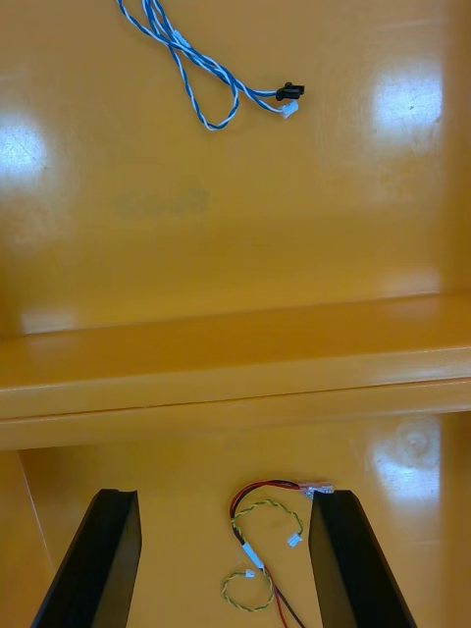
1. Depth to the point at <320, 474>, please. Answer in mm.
approx. 254 millimeters
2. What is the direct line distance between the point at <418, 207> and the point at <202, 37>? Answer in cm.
approx. 14.0 centimeters
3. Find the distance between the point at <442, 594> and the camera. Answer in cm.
approx. 28.0 centimeters
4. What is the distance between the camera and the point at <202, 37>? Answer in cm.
approx. 18.7 centimeters
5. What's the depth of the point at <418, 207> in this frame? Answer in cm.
approx. 20.7 centimeters
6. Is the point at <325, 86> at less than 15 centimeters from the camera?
nope
